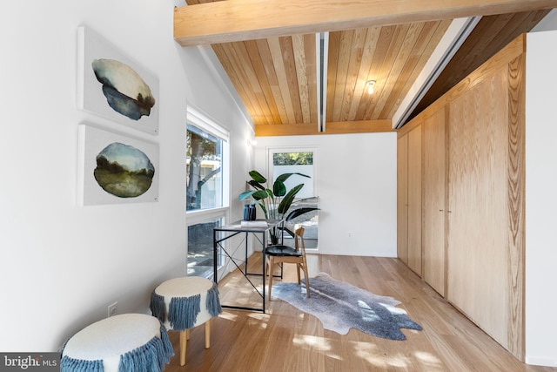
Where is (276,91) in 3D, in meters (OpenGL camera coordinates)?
(-0.03, 1.42, -3.51)

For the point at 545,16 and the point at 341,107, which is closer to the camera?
the point at 545,16

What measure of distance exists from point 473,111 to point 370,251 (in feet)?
9.33

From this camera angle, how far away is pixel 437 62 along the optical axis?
100 inches

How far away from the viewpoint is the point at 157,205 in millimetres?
1880

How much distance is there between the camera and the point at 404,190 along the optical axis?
12.5 ft

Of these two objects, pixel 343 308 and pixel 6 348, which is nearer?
pixel 6 348

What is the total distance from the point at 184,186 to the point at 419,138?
3092mm

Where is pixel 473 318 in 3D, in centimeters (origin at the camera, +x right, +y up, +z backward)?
(175, -118, -210)

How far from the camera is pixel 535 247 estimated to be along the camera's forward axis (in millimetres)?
1635

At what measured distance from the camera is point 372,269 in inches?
140

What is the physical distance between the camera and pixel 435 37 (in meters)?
2.43

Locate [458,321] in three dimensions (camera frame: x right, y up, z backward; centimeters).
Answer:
(166, -125, -217)

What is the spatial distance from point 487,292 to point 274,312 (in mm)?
1847

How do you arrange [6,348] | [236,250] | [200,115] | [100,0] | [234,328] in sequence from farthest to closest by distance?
[236,250] → [200,115] → [234,328] → [100,0] → [6,348]

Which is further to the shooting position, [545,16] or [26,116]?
[545,16]

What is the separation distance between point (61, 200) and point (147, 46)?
127 cm

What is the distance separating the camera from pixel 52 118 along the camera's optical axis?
1156mm

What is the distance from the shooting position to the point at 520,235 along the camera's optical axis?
167 centimetres

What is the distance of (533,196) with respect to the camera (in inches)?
64.5

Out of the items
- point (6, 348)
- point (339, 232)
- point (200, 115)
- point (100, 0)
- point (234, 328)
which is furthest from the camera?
point (339, 232)

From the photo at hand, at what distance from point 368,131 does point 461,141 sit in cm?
207

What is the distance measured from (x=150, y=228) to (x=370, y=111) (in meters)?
3.75
